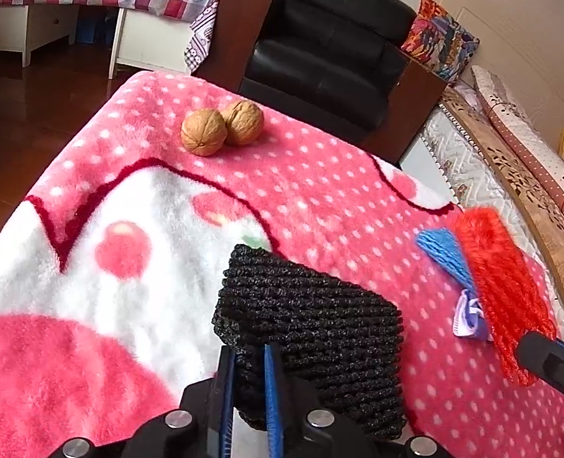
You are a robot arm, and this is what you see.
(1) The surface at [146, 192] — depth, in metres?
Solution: 0.178 metres
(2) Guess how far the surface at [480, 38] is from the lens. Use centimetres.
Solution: 141.5 centimetres
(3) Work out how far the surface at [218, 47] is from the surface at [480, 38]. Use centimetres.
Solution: 143.8 centimetres
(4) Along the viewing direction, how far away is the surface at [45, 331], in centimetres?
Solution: 10.7 centimetres
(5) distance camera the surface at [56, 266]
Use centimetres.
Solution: 12.8 centimetres
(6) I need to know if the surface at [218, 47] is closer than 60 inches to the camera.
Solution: yes
